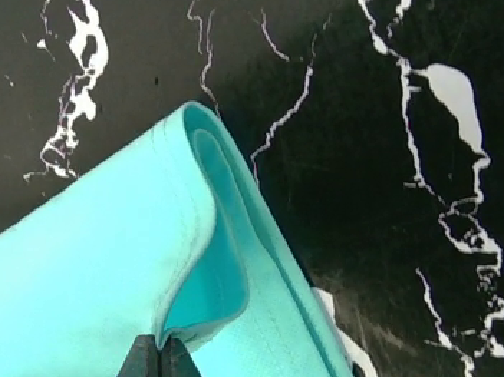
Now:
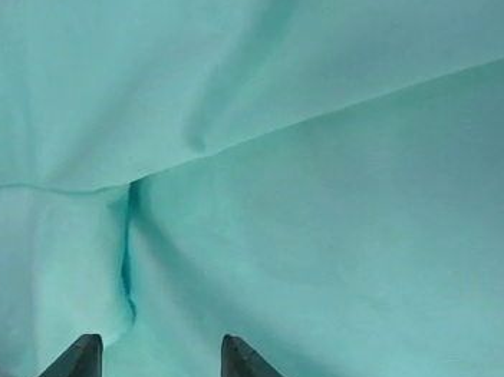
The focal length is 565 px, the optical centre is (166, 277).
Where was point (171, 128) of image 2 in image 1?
out of view
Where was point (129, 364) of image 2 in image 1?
out of view
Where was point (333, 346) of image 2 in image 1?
out of view
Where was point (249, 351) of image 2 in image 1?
on the gripper
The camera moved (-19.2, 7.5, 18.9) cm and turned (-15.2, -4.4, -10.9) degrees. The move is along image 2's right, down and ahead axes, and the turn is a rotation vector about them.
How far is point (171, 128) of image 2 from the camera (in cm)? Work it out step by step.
Match in image 1: out of view, so can't triangulate
Depth by eye ≈ 22.6 cm
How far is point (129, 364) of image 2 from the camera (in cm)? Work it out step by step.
Match in image 1: out of view, so can't triangulate
Depth by eye ≈ 29.2 cm
